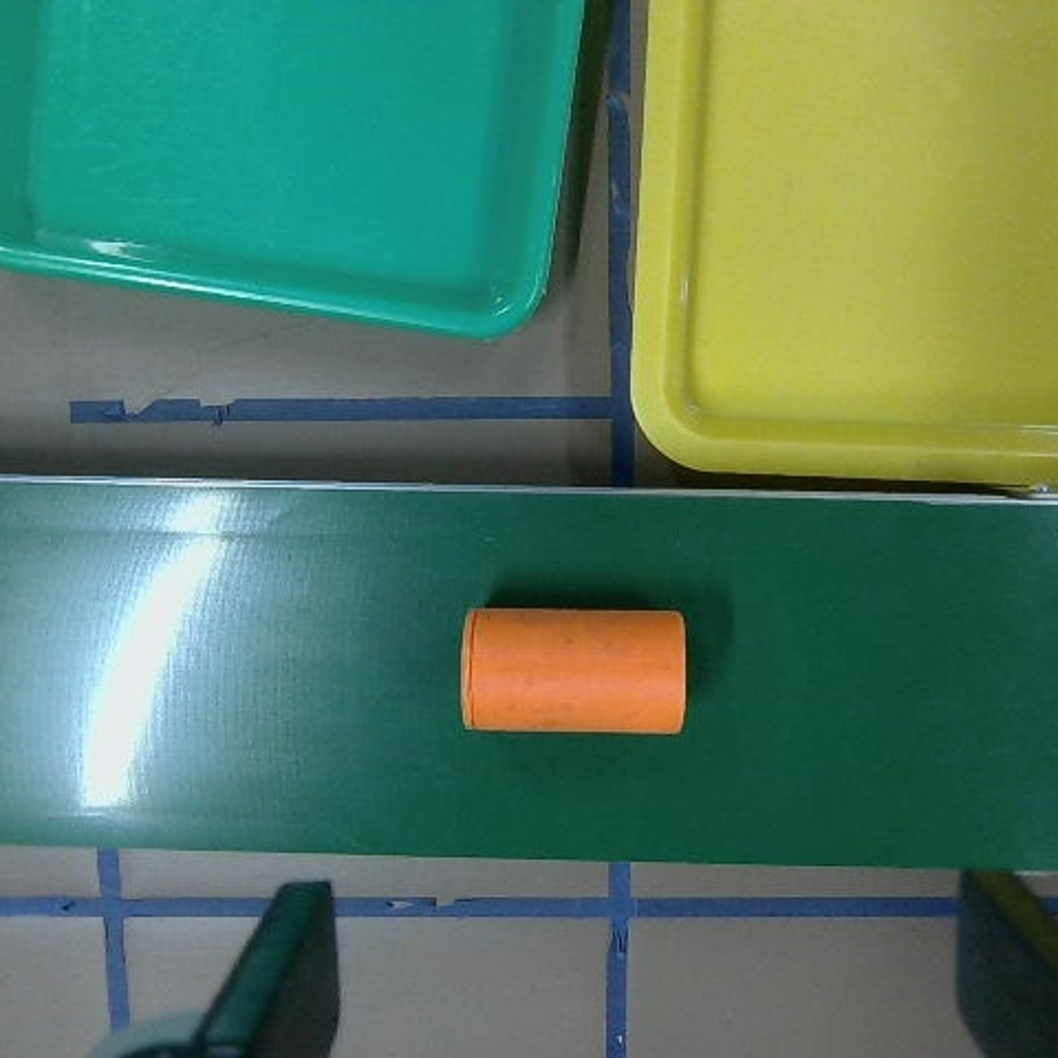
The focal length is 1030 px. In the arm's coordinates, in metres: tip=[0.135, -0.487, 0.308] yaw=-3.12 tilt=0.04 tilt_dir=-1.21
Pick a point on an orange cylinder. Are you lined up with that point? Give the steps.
Orange cylinder: at (543, 671)
Where the gripper would land: (608, 648)
Offset right in the image ≈ -0.024 m
Offset up in the image ≈ -0.006 m
Image right, in the arm's axes = (cos(yaw), sin(yaw)) = (cos(-3.12), sin(-3.12)) = (-1.000, -0.022)
Image up, in the arm's axes = (-sin(yaw), cos(yaw)) = (0.022, -1.000)
Move = offset right · image right + offset up · image up = -0.024 · (-1.000, -0.022) + (-0.006) · (0.022, -1.000) = (0.024, 0.007) m
Goal = tip + move = (0.135, -0.487) + (0.024, 0.007) = (0.159, -0.480) m
Distance to move = √(0.024² + 0.007²) = 0.025 m
Lined up (within 0.02 m)? 0.025 ≥ 0.02, so no
